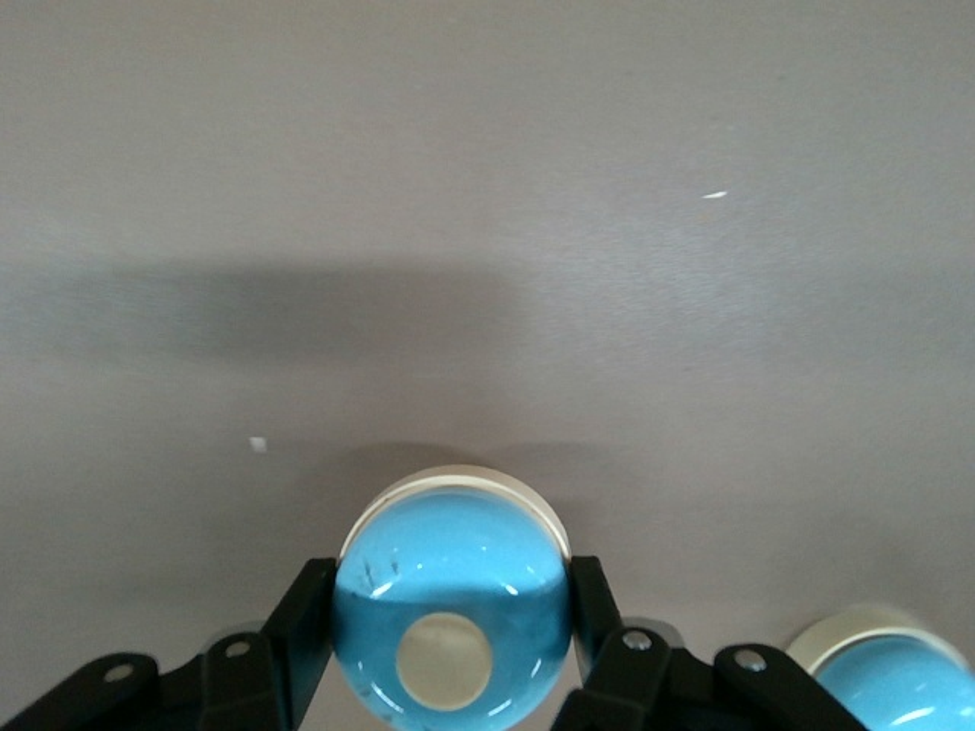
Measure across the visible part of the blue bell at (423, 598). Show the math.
Physical size ≈ 5.5 cm
Edge pixels: (334, 598), (570, 598)
Apparent size = 570 - 334 = 236 px
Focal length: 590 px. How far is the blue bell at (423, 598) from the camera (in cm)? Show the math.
Distance = focal length * physical size / apparent size = 590 * 5.5 / 236 = 13.8 cm
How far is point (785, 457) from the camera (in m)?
0.20
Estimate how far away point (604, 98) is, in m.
0.18
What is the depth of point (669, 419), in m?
0.19
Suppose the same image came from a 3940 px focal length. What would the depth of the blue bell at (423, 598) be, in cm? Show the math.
Distance = focal length * physical size / apparent size = 3940 * 5.5 / 236 = 91.8 cm
